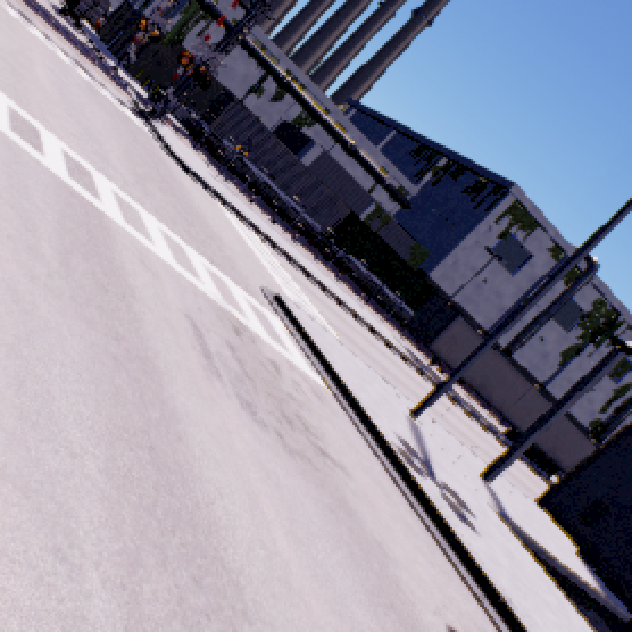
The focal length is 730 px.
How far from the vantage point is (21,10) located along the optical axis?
3097cm

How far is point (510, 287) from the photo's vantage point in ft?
241

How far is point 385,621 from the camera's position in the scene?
28.5 feet

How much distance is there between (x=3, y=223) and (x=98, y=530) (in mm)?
4270

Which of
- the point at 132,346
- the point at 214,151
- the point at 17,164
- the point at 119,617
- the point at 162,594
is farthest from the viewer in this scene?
the point at 214,151

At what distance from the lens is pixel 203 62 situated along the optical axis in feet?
123

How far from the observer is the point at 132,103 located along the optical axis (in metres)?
37.5

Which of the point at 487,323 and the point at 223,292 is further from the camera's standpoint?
the point at 487,323

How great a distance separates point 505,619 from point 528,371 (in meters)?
69.1

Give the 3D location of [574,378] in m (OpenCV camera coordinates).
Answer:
(24.56, 5.06, 82.57)

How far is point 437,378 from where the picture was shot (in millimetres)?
46854

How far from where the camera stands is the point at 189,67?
36.6 meters

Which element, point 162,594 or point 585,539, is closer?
point 162,594

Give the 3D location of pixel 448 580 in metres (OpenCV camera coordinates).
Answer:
(1.74, 3.67, 12.28)

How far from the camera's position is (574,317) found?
258ft

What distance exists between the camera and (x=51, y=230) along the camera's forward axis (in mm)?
9244

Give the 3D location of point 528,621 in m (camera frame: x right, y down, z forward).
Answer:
(2.97, 4.39, 13.13)

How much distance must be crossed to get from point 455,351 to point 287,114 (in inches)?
1183

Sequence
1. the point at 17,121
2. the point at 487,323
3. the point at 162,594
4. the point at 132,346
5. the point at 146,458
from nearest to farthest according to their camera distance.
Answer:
the point at 162,594 → the point at 146,458 → the point at 132,346 → the point at 17,121 → the point at 487,323

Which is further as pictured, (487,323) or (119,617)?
(487,323)

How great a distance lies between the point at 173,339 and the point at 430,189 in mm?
67108

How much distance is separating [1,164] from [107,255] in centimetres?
209

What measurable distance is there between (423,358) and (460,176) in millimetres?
25158
